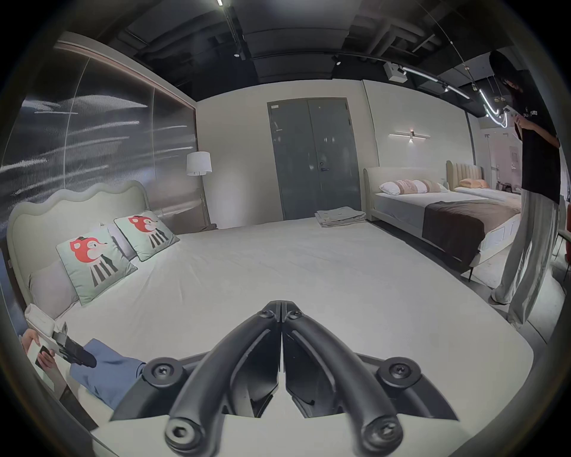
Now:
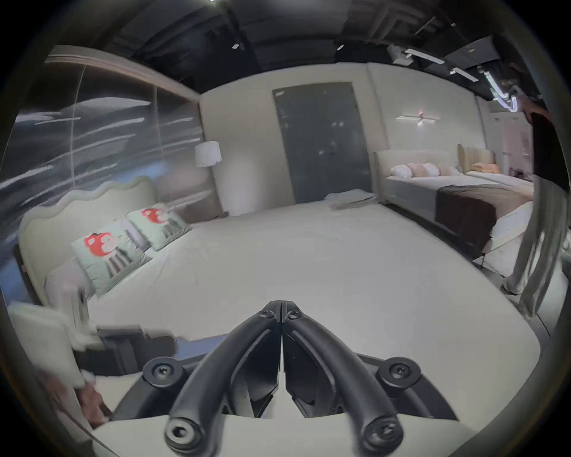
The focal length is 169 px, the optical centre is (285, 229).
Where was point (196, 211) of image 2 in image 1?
[184, 221]
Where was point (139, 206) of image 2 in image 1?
[128, 213]
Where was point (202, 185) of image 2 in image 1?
[191, 195]
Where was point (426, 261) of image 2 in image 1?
[417, 279]
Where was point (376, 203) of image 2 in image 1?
[365, 221]
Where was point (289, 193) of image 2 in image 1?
[278, 208]
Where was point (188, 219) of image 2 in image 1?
[175, 230]
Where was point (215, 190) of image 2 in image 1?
[204, 201]
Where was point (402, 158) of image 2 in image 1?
[391, 175]
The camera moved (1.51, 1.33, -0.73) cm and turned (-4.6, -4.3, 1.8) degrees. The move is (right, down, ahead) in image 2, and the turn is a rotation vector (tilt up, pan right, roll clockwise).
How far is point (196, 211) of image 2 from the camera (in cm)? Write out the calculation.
In image 1: (184, 221)
Lens distortion: too large to triangulate
Depth by eye: about 225.6 cm
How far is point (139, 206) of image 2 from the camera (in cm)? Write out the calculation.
In image 1: (128, 213)
Lens distortion: too large to triangulate
Depth by eye: about 119.8 cm
